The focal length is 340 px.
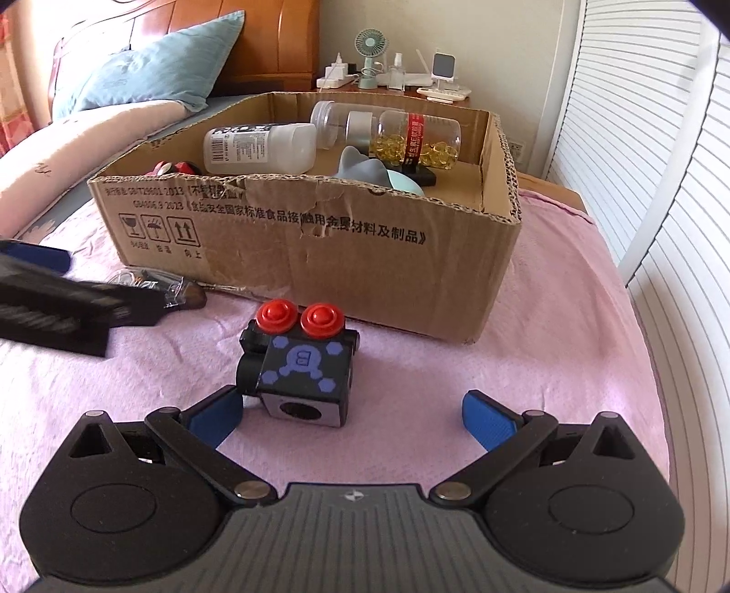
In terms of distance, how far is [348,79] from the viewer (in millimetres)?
893

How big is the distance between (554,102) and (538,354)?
1.173 metres

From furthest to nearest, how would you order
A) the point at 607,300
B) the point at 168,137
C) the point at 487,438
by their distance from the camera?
the point at 168,137
the point at 607,300
the point at 487,438

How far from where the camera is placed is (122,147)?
61.5 centimetres

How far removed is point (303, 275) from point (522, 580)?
0.149 metres

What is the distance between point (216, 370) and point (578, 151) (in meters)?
1.046

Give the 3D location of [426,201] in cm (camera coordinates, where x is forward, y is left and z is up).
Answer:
(11.8, -2.6, 4.1)

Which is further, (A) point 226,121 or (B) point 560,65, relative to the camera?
(B) point 560,65

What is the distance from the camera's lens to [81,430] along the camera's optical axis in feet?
0.213

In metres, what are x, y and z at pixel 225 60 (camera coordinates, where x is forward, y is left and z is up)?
(0.806, 0.416, 0.811)

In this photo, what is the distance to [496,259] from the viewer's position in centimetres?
12.5

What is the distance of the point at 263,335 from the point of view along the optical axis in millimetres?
147

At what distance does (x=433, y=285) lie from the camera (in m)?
0.143

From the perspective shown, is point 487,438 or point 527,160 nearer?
point 487,438

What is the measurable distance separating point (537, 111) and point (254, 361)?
1.276 meters

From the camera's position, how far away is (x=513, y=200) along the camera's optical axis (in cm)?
12.9

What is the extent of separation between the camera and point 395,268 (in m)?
0.143

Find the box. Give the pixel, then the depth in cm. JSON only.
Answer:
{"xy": [319, 237], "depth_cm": 14.4}
